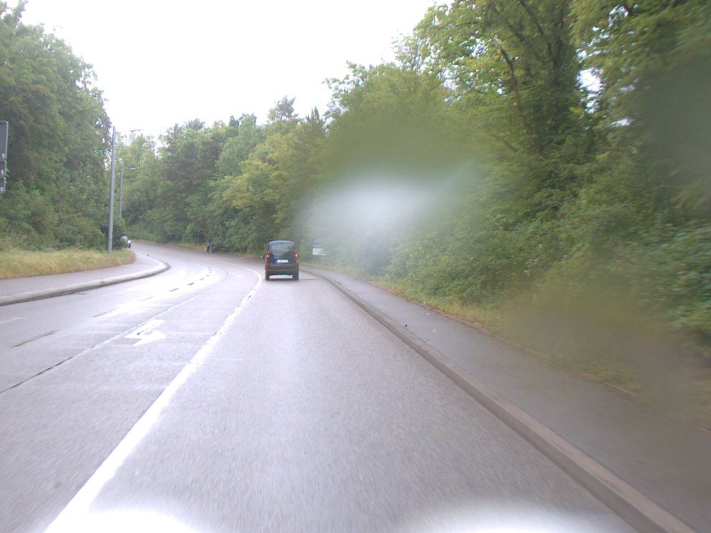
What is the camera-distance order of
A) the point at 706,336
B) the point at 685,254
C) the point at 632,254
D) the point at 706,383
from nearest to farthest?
the point at 706,383 < the point at 706,336 < the point at 685,254 < the point at 632,254

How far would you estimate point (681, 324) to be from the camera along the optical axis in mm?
9999

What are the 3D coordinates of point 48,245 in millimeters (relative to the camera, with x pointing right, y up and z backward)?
(-15629, 1006, -44730)

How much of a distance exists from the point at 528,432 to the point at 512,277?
12.9 meters

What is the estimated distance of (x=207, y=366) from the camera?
1127 centimetres

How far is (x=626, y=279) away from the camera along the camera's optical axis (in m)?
12.8

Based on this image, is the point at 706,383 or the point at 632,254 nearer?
the point at 706,383

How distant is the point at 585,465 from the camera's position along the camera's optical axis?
6086 mm

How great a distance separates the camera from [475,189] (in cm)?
2679

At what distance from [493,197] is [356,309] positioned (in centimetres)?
448

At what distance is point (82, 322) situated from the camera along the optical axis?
17.7 m

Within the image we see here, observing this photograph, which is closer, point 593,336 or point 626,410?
point 626,410

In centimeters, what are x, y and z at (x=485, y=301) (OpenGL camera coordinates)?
(291, -75, -2036)

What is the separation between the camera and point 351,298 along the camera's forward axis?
27.9 meters

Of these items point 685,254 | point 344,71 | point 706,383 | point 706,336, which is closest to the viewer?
point 706,383

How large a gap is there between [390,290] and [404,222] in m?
5.57

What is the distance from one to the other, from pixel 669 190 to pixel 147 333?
9646mm

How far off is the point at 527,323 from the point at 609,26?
5395 mm

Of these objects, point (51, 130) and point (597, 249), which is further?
point (51, 130)

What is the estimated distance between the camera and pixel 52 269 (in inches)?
1487

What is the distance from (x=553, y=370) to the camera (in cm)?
1071

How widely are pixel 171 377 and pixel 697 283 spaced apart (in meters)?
6.19

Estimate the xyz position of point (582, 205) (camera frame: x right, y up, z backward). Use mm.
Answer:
(4555, 1159, -18186)
